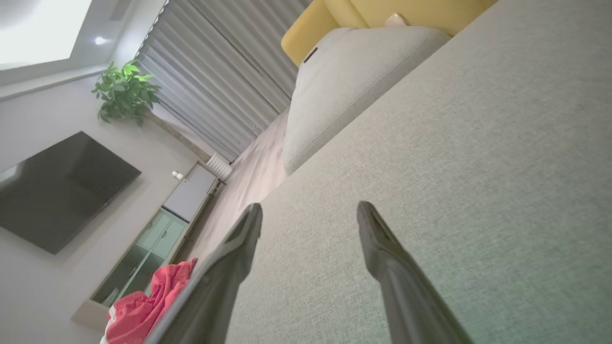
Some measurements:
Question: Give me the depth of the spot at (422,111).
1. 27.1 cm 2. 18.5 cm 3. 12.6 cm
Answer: 1

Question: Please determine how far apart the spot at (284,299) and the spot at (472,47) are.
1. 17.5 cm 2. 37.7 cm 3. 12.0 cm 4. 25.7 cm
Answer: 2

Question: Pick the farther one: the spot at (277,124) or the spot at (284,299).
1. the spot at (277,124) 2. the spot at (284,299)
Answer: 1

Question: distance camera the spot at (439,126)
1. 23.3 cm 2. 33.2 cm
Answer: 1

